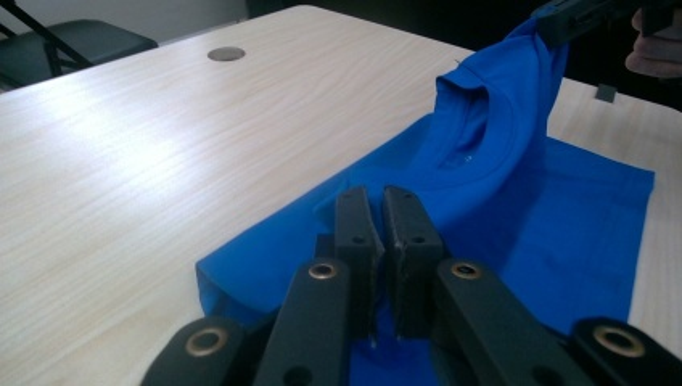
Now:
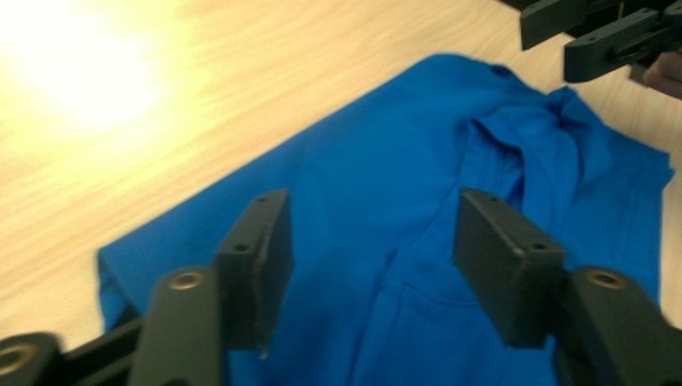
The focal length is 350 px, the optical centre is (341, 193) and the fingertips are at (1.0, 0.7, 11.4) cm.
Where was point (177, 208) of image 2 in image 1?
[252, 228]
